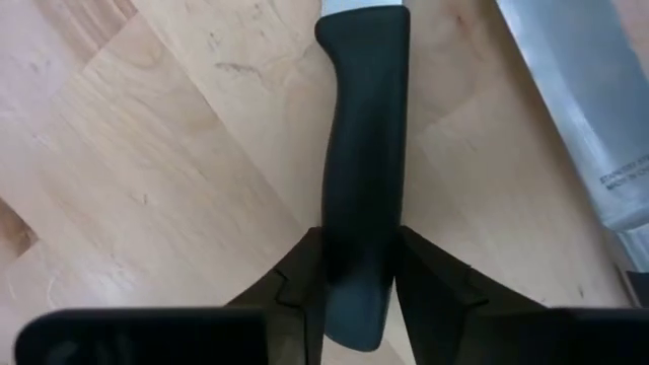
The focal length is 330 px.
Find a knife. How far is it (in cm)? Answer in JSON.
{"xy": [363, 25], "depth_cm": 7.2}
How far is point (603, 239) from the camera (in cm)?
8.4
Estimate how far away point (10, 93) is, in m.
0.084
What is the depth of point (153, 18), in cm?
7.4
